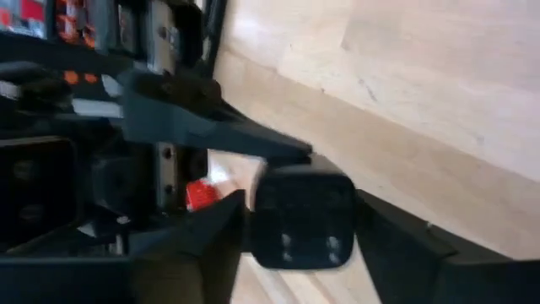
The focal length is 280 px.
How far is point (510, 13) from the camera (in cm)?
16.7
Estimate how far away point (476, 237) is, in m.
0.182
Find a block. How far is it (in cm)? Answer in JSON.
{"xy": [305, 210], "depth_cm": 9.3}
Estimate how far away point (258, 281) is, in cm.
40.5
